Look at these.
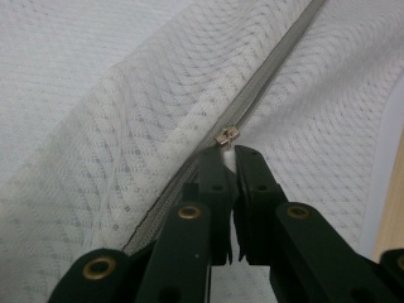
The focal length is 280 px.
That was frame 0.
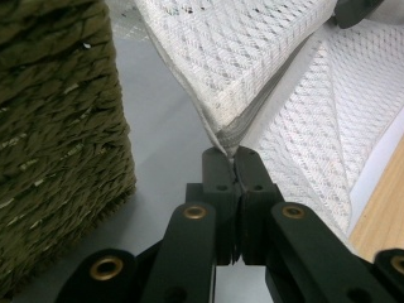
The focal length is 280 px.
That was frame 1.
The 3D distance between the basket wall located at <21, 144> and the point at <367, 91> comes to 23.4 cm.
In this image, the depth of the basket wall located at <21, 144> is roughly 6.1 cm.
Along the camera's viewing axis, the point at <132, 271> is 5.5 cm out.
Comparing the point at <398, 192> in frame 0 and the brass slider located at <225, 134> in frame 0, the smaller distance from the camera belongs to the brass slider located at <225, 134> in frame 0.
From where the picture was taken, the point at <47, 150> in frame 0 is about 11.1 cm away.
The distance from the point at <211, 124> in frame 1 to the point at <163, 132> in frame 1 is 5.3 cm.
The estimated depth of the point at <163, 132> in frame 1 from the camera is 16.1 cm.
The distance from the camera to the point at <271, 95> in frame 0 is 15.7 cm.
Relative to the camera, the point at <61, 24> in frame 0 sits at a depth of 19.2 cm.
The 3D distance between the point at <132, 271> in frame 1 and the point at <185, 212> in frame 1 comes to 2.1 cm.
